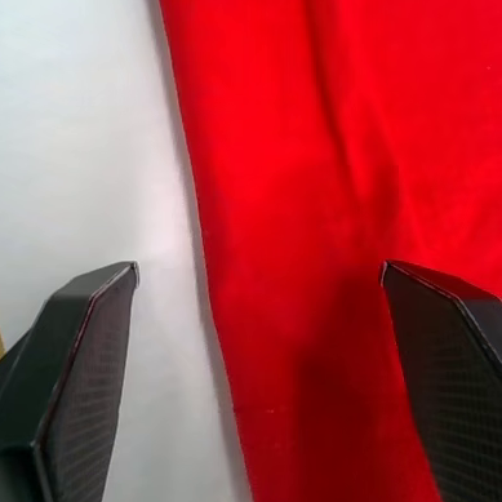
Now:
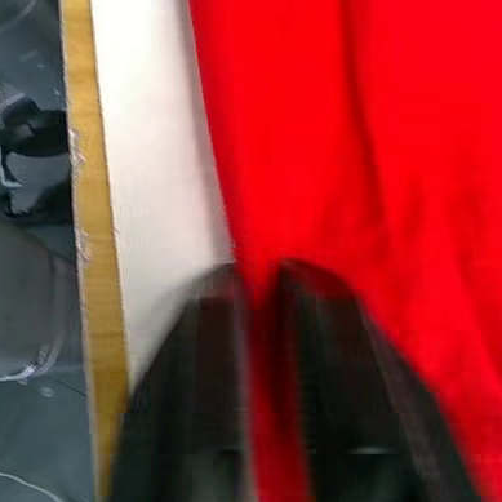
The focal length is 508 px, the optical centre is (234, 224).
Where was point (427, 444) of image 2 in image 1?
on the gripper
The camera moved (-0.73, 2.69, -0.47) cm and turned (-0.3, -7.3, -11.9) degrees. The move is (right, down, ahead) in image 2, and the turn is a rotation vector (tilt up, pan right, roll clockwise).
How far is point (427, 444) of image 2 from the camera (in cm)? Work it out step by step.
Match in image 1: it moves with the camera, so can't triangulate
Estimated depth: about 6.1 cm
